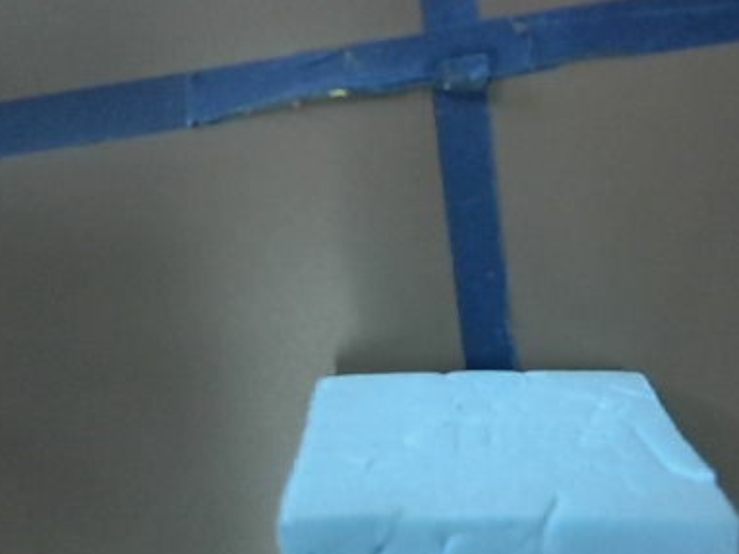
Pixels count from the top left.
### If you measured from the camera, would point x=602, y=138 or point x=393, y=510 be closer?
point x=393, y=510

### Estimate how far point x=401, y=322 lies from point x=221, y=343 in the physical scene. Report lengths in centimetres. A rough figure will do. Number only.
4

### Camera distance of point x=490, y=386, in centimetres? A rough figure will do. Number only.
16

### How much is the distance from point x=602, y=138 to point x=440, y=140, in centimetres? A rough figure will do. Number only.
3

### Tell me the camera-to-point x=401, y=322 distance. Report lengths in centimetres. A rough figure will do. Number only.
17

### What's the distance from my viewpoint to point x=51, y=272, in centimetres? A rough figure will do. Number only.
18

